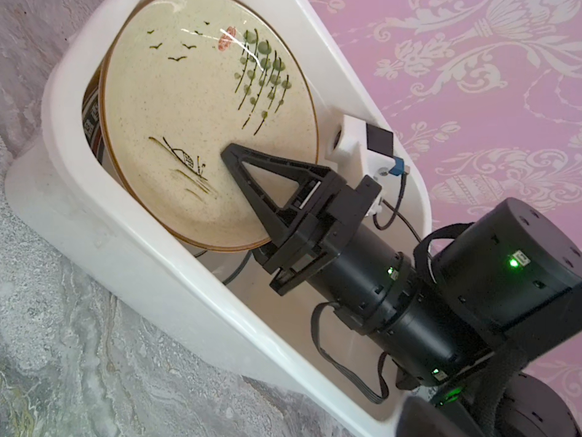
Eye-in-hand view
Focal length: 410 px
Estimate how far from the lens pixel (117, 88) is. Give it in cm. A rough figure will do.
25
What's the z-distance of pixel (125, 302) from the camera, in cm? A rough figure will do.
35
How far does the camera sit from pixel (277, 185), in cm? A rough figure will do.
33
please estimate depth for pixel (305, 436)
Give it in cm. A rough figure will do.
53
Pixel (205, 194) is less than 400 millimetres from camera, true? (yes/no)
Yes
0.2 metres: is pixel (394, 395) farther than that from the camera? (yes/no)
Yes
